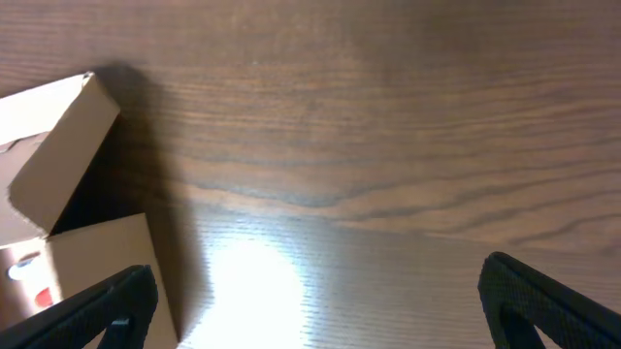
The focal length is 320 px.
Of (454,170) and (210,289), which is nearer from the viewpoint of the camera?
(454,170)

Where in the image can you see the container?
[87,262]

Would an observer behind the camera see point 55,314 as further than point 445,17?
No

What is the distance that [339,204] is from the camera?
271mm

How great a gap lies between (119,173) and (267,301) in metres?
0.184

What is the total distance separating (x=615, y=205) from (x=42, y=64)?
512 millimetres

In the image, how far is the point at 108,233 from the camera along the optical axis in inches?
9.62

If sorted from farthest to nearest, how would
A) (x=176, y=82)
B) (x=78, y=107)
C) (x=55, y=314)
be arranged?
(x=176, y=82) > (x=78, y=107) > (x=55, y=314)

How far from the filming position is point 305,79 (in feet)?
0.875

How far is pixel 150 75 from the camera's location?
0.285 m

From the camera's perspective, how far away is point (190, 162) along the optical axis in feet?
0.939

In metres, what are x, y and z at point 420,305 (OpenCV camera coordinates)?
(0.097, 0.114, 0.268)

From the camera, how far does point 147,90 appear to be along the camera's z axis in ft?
0.941

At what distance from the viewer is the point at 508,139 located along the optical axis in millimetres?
248

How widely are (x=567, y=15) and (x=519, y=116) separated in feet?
0.267

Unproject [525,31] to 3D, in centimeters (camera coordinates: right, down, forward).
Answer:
(16.8, -11.0, 24.1)

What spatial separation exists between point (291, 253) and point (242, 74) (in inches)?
6.44

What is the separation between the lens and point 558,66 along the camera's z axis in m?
0.240
